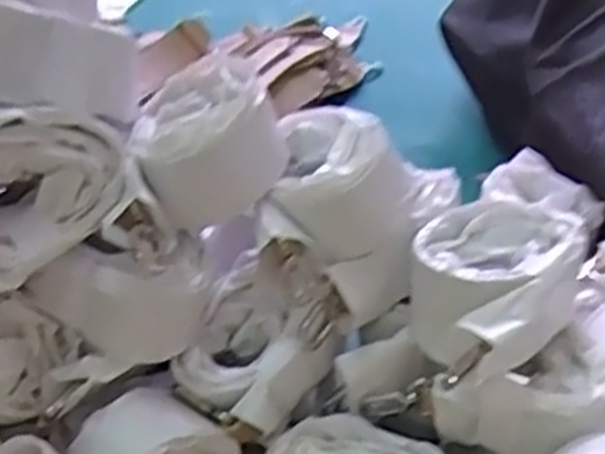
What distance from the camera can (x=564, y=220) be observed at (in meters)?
0.482

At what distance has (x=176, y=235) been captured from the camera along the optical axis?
0.462m

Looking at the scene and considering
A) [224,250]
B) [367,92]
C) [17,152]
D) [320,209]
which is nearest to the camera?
[17,152]

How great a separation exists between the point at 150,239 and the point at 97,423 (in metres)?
0.095

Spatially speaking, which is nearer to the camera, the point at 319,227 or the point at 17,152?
the point at 17,152

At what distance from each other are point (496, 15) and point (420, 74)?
19.4cm

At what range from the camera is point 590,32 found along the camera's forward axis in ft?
2.523

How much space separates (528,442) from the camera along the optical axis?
1.456 ft

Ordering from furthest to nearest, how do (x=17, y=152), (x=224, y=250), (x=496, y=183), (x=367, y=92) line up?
(x=367, y=92) → (x=496, y=183) → (x=224, y=250) → (x=17, y=152)

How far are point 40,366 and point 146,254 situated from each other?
0.090 metres

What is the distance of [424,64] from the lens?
1.071 metres

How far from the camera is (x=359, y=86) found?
38.91 inches

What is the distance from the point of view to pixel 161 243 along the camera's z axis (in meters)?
0.439

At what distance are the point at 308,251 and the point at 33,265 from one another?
0.447 ft

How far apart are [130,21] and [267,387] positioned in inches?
33.45

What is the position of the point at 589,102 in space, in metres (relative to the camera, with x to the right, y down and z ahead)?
(0.225, -0.097, 0.706)

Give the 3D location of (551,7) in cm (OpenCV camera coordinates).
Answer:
(22.1, -19.4, 80.6)

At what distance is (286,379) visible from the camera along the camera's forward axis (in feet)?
1.536

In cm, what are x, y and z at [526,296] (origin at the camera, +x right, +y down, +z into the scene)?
(10.7, 3.3, 42.7)

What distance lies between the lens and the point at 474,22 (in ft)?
2.848

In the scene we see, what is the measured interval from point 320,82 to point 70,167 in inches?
20.80

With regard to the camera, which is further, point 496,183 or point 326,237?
point 496,183

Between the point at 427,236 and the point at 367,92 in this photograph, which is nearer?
the point at 427,236
